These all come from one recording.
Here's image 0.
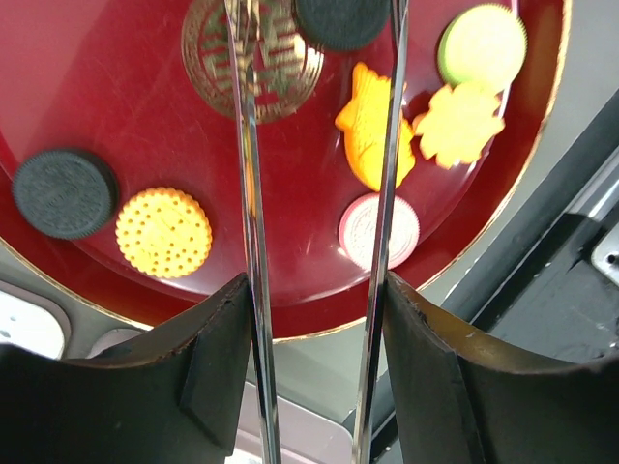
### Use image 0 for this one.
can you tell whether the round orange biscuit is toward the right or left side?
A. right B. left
B

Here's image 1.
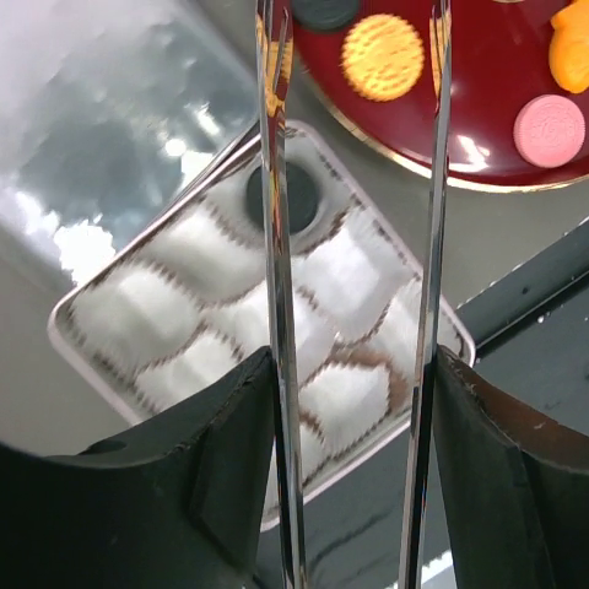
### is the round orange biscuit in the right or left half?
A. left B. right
B

